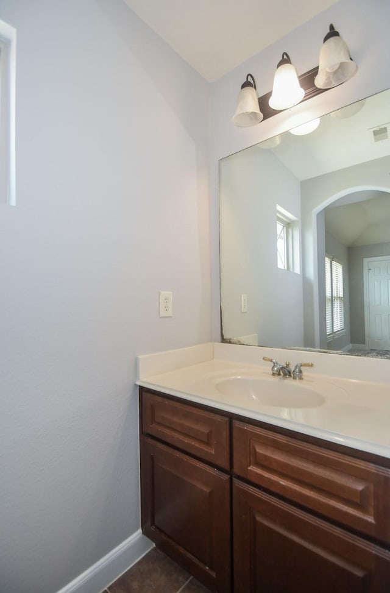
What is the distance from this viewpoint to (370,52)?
1068 millimetres

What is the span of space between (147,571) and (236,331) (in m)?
1.14

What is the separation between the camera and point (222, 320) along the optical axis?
1.59m

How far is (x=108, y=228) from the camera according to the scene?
44.4 inches

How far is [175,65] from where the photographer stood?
143cm

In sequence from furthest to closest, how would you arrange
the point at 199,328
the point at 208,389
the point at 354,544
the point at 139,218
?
1. the point at 199,328
2. the point at 139,218
3. the point at 208,389
4. the point at 354,544

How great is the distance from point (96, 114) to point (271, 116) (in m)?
0.85

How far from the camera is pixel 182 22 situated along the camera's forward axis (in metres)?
1.28

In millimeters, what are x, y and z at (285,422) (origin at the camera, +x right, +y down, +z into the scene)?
(254, 354, 748)

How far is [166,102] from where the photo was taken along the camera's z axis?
1384 millimetres

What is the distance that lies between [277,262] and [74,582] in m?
1.59

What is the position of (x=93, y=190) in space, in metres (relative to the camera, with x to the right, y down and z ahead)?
(-0.41, -0.43, 1.08)

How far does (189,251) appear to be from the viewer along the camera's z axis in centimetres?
150

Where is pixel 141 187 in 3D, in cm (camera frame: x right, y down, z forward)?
(-25, -52, 126)

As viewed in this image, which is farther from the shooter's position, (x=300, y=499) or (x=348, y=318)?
(x=348, y=318)

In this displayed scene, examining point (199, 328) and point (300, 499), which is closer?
point (300, 499)

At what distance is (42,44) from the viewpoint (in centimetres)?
94

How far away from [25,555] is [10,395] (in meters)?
0.53

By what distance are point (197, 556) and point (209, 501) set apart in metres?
0.25

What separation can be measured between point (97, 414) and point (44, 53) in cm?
135

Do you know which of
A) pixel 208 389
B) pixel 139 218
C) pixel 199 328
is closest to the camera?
pixel 208 389

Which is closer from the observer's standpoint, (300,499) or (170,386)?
(300,499)

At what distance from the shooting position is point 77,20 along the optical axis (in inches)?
40.7
